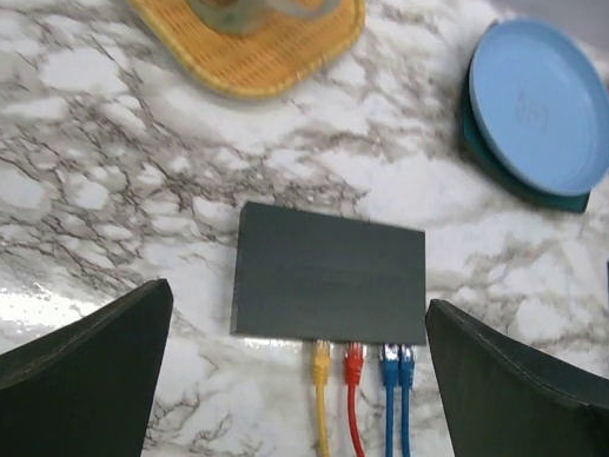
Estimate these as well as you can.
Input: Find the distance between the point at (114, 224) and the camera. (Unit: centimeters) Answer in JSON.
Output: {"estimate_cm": 33.7}
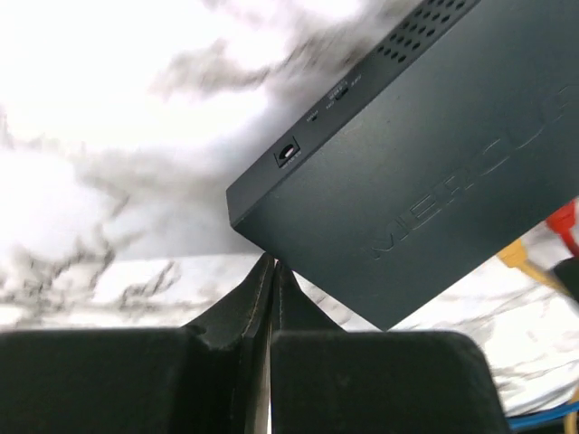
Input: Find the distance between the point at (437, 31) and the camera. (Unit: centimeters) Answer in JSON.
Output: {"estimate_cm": 9.4}
